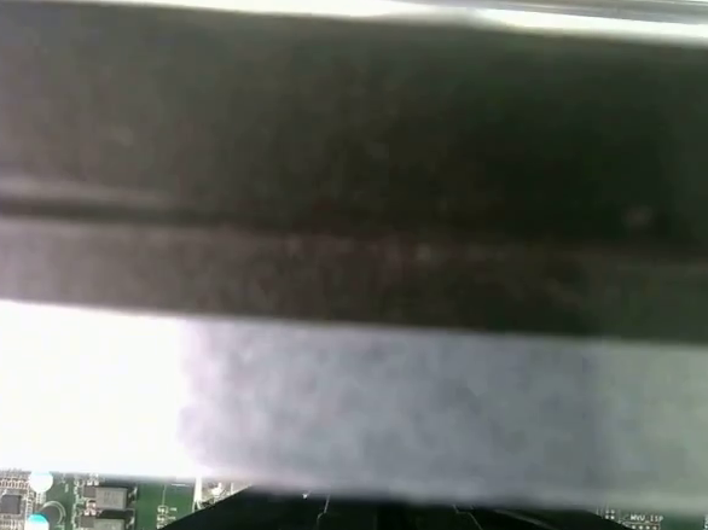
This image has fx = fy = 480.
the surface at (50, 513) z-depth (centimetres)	16.0
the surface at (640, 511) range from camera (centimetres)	16.9
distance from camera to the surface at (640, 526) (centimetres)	16.9
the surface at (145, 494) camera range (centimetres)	16.6
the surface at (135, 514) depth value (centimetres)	16.5
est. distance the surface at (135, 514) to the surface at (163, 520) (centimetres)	1.0
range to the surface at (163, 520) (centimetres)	16.5
